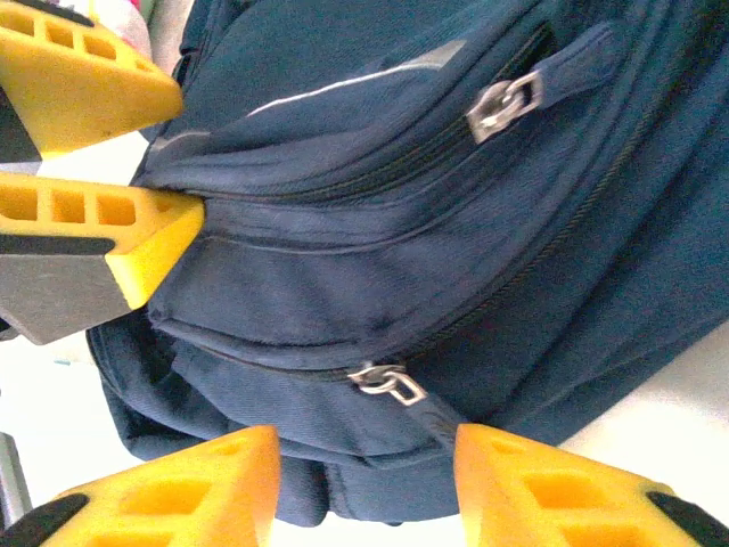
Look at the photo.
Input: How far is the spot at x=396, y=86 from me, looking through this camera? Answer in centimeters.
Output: 12.3
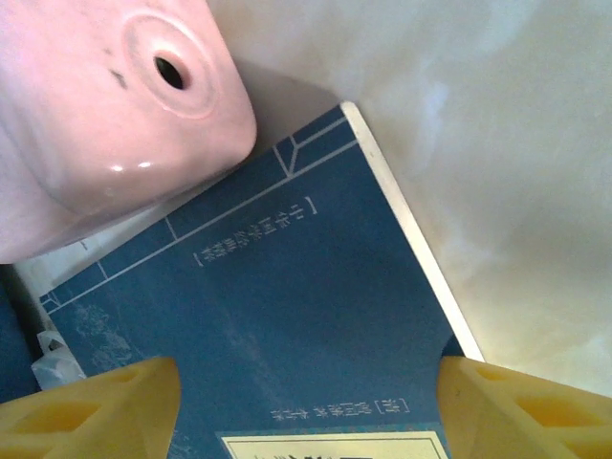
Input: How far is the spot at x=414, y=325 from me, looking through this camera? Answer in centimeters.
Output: 9.3
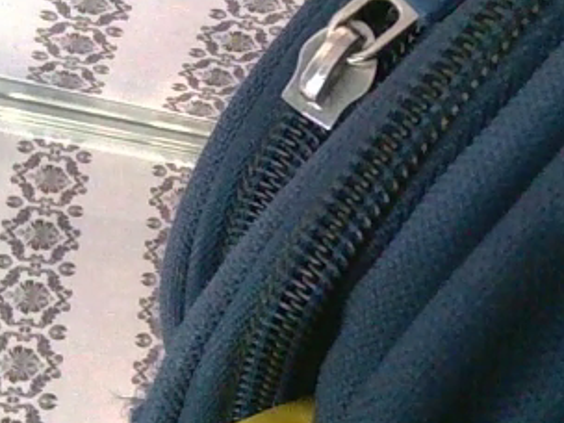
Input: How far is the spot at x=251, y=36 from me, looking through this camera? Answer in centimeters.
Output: 65.5
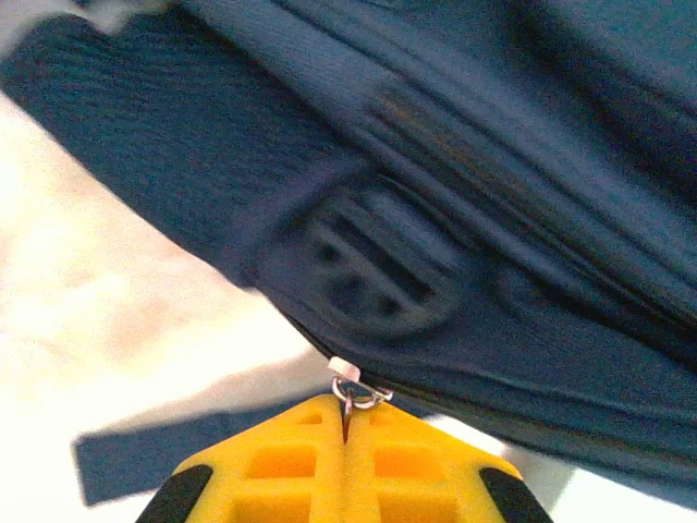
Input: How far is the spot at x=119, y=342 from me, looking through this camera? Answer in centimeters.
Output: 15.8
